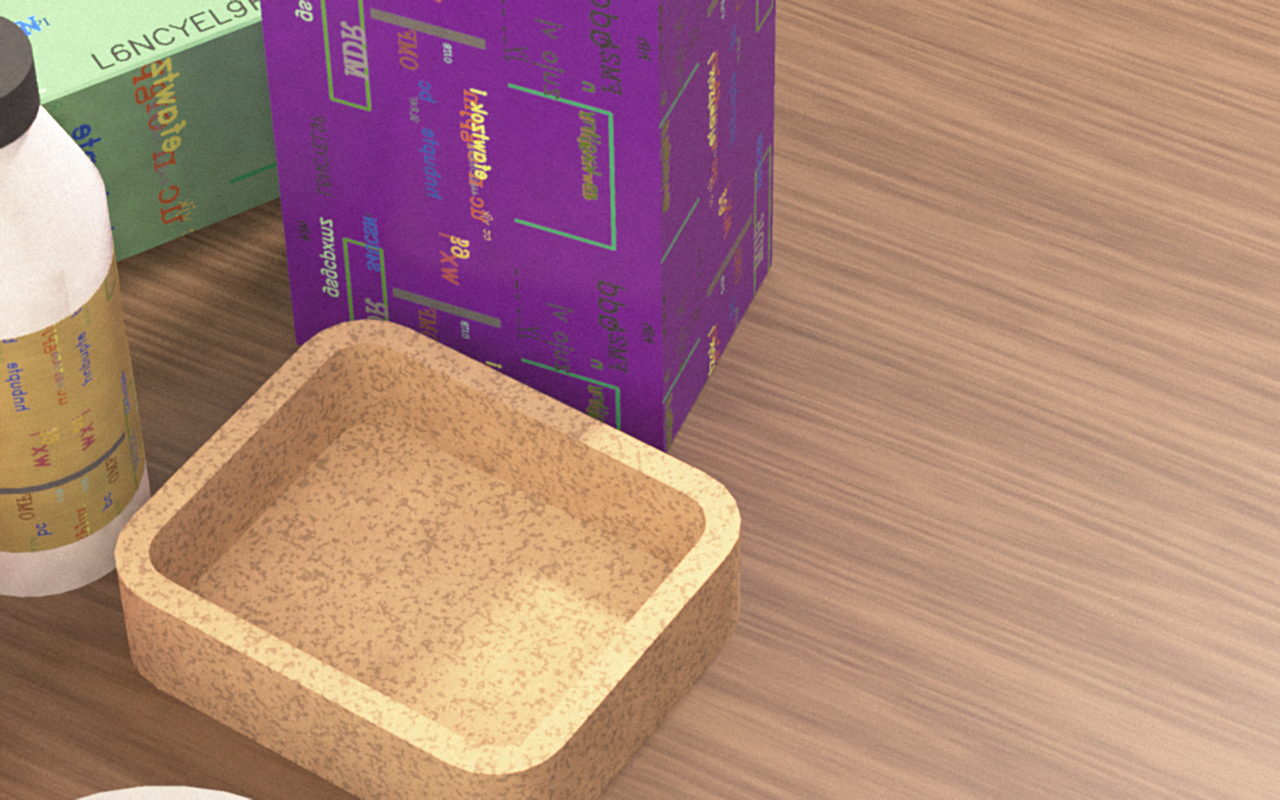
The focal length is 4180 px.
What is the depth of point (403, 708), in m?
0.864
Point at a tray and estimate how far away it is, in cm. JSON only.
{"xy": [430, 577], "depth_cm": 92.3}
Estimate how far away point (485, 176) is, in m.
0.907
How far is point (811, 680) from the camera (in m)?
0.906
